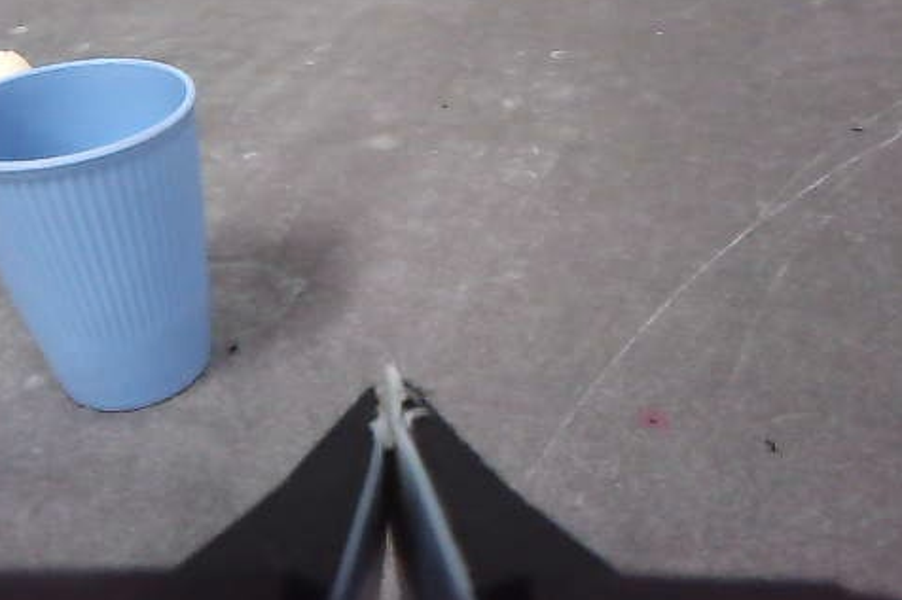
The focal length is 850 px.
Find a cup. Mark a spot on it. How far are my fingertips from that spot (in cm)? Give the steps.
Where the fingertips would meet: at (391, 408), depth ≈ 13.4 cm
Cup: at (93, 237), depth ≈ 26.3 cm
Forward = object depth − fingertip depth = 26.3 − 13.4 = 12.9 cm
Right of the fingertips ≈ -9.1 cm
Down from the fingertips ≈ -2.8 cm
Straight-line distance = √(forward² + right² + down²) = √(12.9² + (-9.1)² + (-2.8)²) = 16.0 cm
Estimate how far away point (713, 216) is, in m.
0.390
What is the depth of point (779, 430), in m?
0.281
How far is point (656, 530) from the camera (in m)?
0.253
